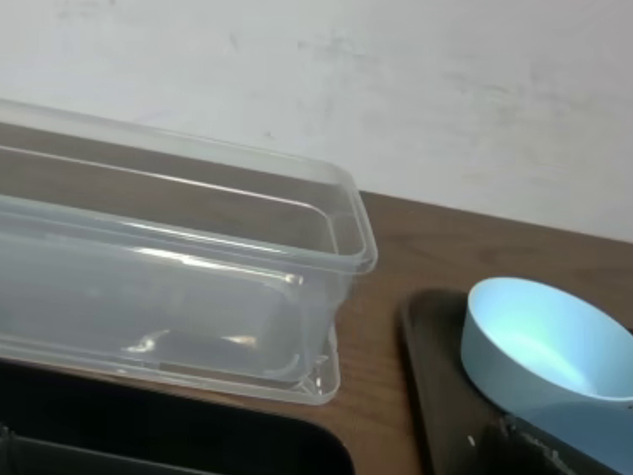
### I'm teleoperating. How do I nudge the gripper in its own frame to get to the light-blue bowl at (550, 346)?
Right by 22.6 cm; down by 17.0 cm; forward by 26.6 cm

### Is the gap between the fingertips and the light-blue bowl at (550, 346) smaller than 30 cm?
No

